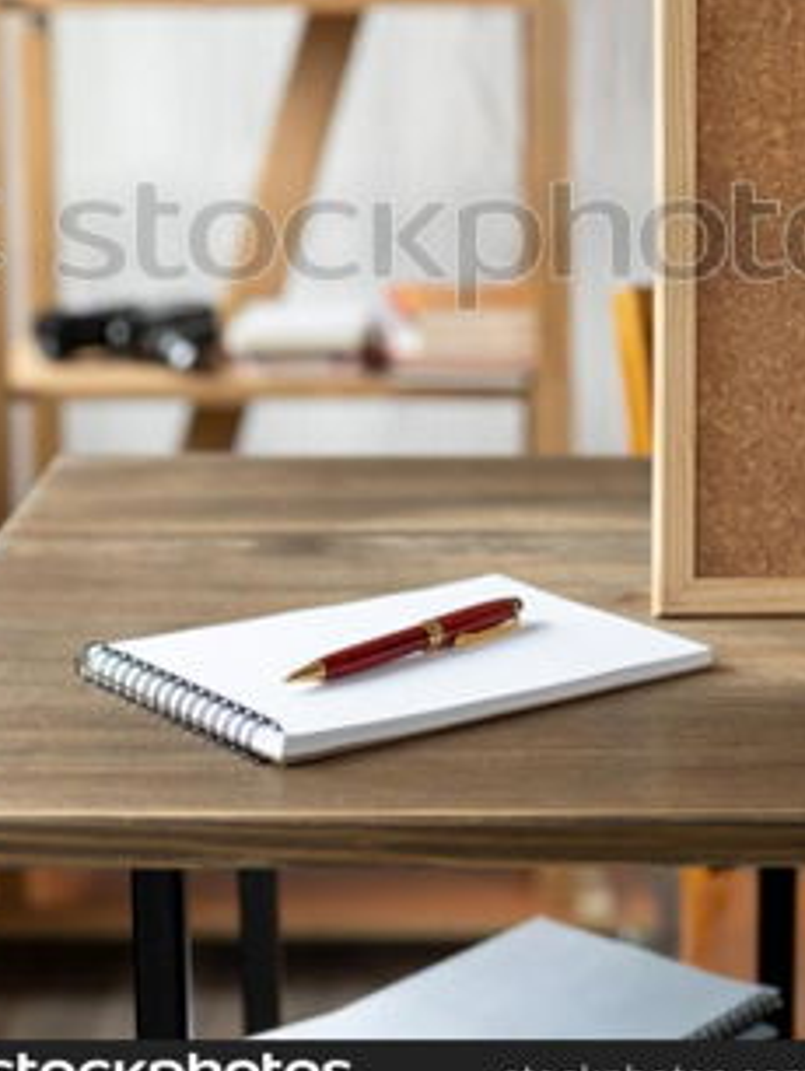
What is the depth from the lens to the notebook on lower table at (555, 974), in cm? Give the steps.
Opposite edges: (294, 1023), (770, 1023)
Real span across the view ~ 29.5 cm
Span in the image = 770 - 294 = 476 px
Focal length ~ 2480 px
Distance from the camera = focal length * real span / span in the image = 2480 * 29.5 / 476 = 153.7 cm
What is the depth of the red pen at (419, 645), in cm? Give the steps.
Opposite edges: (292, 682), (522, 604)
Real span across the view ~ 12.4 cm
Span in the image = sqrt((522 - 292)**2 + (682 - 604)**2) = 243 px
Distance from the camera = focal length * real span / span in the image = 2480 * 12.4 / 243 = 126.6 cm
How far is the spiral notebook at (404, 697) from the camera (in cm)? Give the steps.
Opposite edges: (81, 673), (711, 658)
Real span across the view ~ 31.3 cm
Span in the image = sqrt((711 - 81)**2 + (673 - 658)**2) = 630 px
Distance from the camera = focal length * real span / span in the image = 2480 * 31.3 / 630 = 123.2 cm
